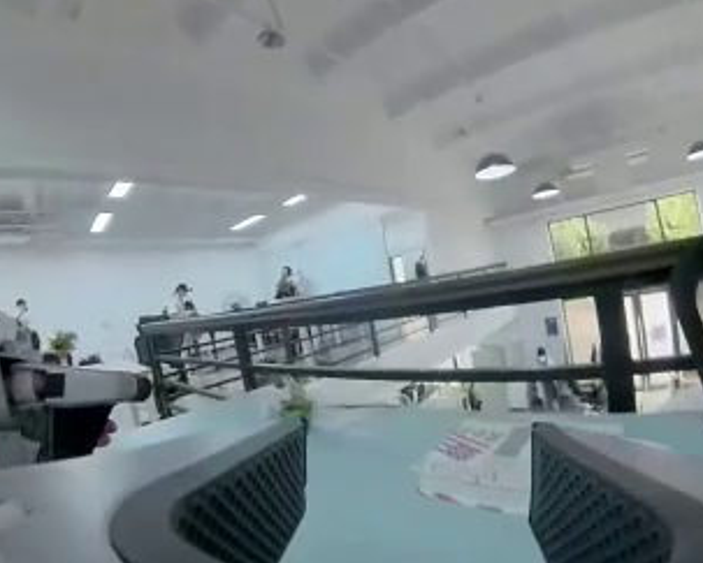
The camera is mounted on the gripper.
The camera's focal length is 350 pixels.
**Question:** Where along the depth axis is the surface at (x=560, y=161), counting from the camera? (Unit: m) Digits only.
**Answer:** 4.87

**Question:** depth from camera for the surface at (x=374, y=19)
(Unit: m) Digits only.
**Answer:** 2.84

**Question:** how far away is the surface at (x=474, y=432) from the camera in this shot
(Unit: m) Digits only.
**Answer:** 0.49

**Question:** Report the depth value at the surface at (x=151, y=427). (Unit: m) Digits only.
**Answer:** 0.90

